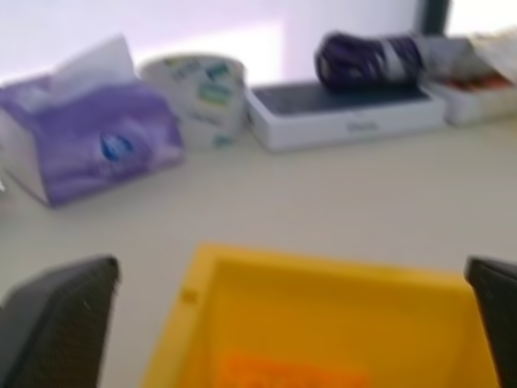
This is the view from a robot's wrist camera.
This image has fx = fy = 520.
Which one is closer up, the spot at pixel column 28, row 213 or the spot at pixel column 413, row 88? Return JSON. {"answer": "spot at pixel column 28, row 213"}
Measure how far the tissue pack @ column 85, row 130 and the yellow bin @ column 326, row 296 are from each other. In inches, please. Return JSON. {"answer_in": 10}
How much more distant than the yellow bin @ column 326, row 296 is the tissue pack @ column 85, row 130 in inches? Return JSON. {"answer_in": 7}
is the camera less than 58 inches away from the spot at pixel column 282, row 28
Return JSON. {"answer": true}
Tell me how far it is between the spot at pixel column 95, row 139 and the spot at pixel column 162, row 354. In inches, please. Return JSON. {"answer_in": 10}
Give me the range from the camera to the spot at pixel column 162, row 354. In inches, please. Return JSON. {"answer_in": 6}
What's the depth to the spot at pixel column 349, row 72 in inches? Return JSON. {"answer_in": 19}
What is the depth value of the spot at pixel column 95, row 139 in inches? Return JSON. {"answer_in": 15}
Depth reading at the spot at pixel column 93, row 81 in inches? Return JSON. {"answer_in": 16}
